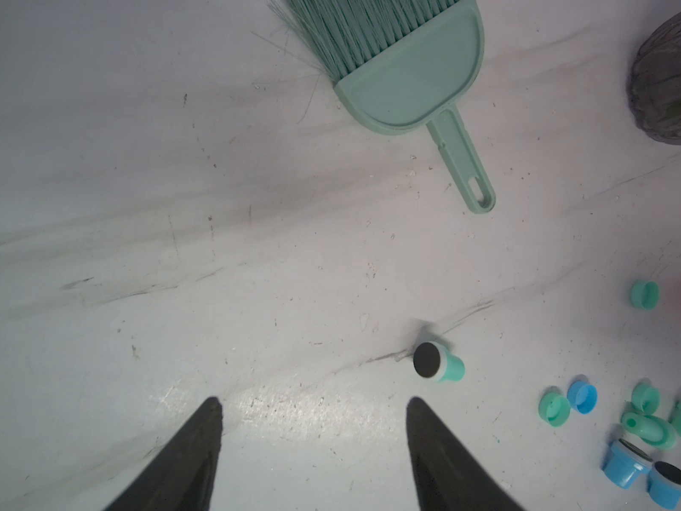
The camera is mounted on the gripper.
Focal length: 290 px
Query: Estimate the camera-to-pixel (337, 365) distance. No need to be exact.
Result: Maybe 21cm.
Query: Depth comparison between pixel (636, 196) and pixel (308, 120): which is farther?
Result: Pixel (636, 196) is farther.
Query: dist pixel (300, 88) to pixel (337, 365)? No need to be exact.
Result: ~18cm
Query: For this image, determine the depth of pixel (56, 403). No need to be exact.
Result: Estimated at 16cm.
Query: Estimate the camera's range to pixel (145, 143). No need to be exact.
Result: It's 16cm away.
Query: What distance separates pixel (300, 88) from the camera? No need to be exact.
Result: It's 18cm away.
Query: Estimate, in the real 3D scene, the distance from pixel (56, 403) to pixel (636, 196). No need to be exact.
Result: Approximately 48cm.
